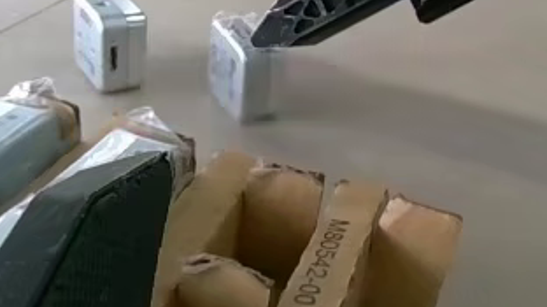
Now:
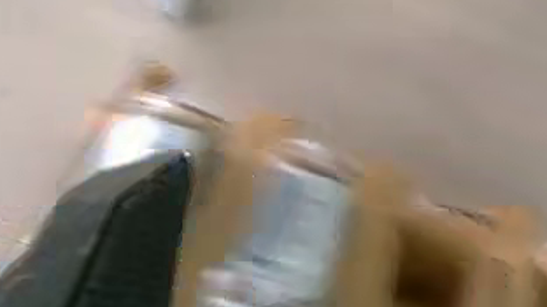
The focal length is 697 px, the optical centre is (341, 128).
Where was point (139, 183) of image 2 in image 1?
on the gripper
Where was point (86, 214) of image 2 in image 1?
on the gripper
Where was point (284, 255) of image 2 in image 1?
hidden
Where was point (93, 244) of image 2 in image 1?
on the gripper
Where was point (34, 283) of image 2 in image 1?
on the gripper
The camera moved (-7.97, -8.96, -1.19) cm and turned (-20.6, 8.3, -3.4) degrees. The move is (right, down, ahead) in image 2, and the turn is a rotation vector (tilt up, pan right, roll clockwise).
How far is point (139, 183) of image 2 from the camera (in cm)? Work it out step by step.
Same point in image 1: it moves with the camera, so can't triangulate
Depth ≈ 8.3 cm
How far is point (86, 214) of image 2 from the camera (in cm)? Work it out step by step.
Same point in image 1: it moves with the camera, so can't triangulate
Depth ≈ 7.4 cm
